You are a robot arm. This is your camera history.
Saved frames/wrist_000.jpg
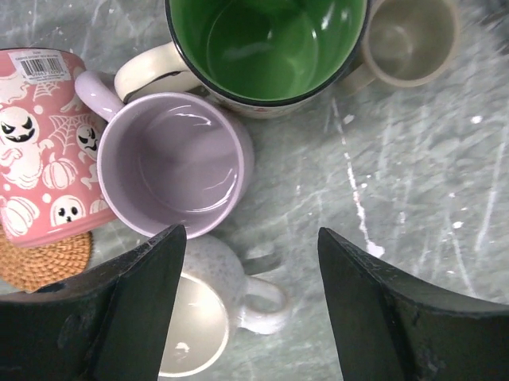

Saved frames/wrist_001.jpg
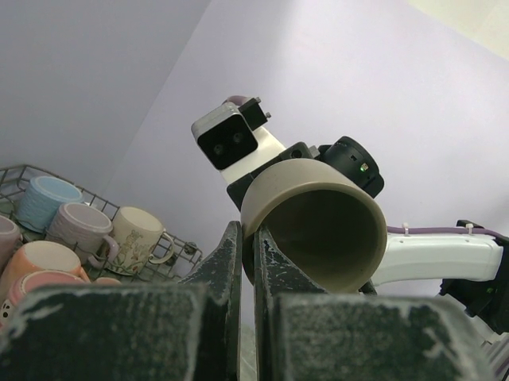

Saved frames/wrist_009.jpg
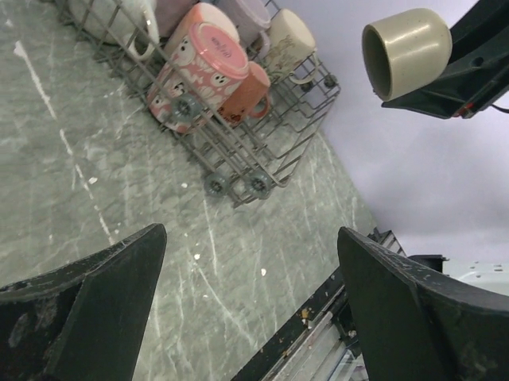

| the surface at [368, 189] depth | 79cm |
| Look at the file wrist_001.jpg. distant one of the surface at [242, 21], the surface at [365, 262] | The surface at [242, 21] |
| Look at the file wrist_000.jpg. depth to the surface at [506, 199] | 28cm |
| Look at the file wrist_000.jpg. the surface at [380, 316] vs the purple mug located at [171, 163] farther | The purple mug located at [171, 163] |
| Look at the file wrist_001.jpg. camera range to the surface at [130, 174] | 88cm |
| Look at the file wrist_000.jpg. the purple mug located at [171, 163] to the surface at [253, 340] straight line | 19cm |
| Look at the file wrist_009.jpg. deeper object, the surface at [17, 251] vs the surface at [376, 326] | The surface at [17, 251] |
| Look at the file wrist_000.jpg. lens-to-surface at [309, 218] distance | 28cm |
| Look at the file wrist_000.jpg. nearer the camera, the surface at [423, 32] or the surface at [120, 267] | The surface at [120, 267] |
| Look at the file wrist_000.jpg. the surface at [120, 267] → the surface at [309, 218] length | 21cm |
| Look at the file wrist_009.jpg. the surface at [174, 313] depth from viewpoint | 32cm |
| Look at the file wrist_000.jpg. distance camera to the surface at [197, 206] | 28cm |
